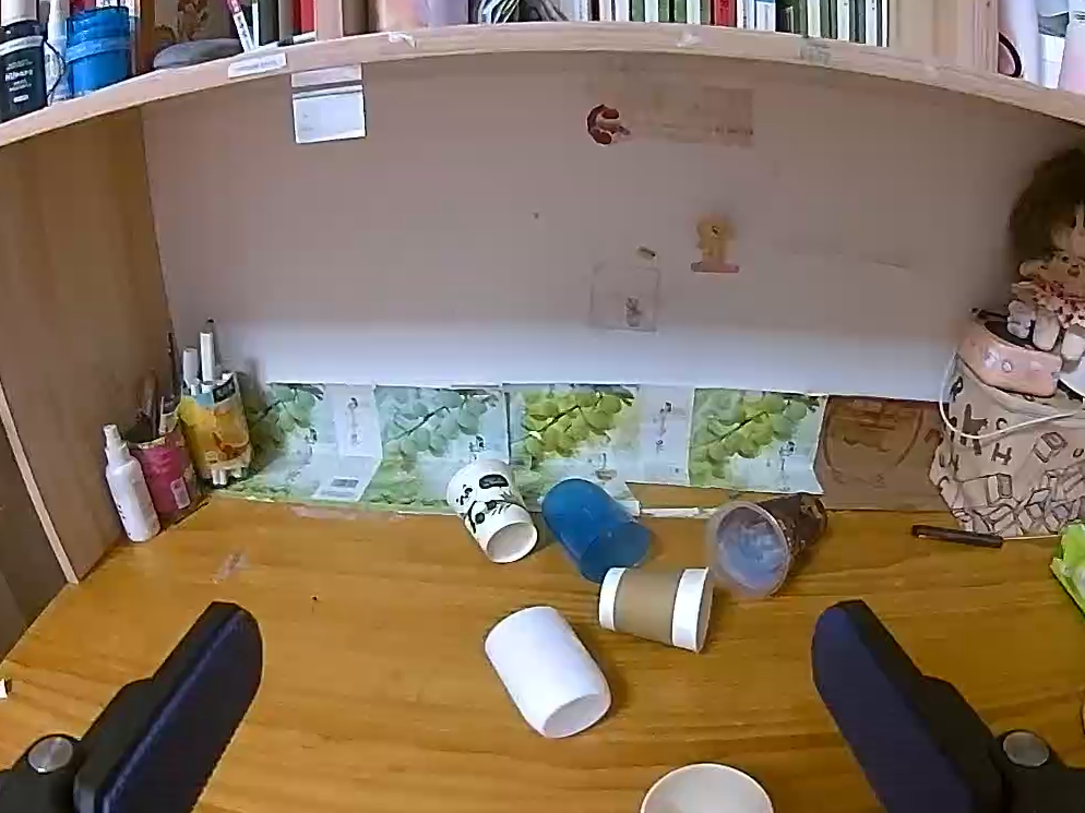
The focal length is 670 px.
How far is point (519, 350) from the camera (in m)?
0.736
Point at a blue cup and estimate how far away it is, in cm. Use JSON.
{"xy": [592, 529], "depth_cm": 60.5}
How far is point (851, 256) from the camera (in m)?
0.646
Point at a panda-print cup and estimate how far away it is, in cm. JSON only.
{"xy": [491, 509], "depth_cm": 62.2}
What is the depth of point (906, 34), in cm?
38.6
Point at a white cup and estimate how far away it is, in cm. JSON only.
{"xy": [547, 668], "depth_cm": 44.9}
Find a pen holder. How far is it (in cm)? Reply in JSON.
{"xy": [178, 453], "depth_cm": 68.5}
